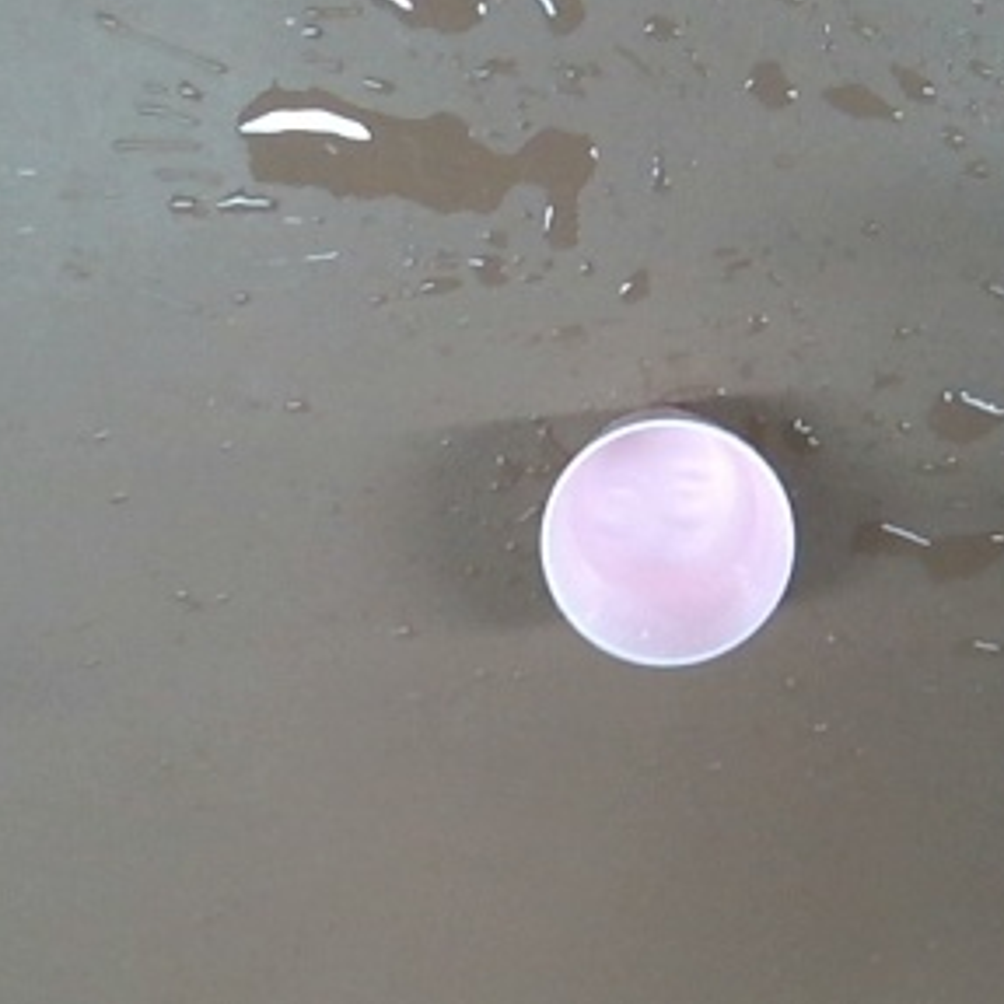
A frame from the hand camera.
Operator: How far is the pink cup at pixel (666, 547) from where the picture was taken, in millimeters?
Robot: 464 millimeters.
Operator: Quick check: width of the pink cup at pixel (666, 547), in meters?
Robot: 0.082 meters.
